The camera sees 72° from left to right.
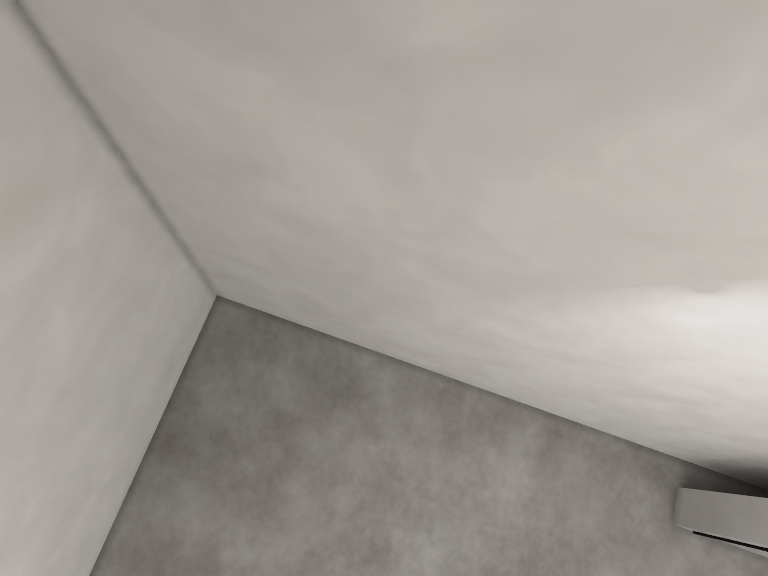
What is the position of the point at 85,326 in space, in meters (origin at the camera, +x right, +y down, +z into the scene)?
(-1.026, 0.132, 1.803)

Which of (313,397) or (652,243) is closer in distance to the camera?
(652,243)

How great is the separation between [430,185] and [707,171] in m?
0.550

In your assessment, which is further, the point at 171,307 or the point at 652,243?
the point at 171,307

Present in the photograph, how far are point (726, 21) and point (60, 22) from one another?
3.940 ft

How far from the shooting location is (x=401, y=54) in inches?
33.98

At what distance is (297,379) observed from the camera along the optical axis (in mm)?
3121

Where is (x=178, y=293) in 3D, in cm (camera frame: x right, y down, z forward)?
(-100.3, 2.7, 256.1)

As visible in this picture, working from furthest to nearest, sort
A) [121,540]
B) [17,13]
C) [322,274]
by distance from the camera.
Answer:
[121,540] > [322,274] > [17,13]

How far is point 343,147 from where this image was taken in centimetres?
118.4

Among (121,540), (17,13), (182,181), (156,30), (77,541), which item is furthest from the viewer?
(121,540)

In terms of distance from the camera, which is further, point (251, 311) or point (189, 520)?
point (251, 311)

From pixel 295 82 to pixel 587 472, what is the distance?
9.772 feet

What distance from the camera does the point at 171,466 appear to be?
2907 mm

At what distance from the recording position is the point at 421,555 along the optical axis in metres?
2.931

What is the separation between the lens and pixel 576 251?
128.0 cm

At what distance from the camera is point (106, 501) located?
258.8 cm

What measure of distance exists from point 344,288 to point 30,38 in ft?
4.383

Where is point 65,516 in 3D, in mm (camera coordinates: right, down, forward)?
(-1324, 950, 2181)

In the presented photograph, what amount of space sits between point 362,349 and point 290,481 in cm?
85.6

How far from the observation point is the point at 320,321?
9.679 ft

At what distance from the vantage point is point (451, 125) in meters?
0.990

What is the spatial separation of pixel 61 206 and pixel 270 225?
0.610m
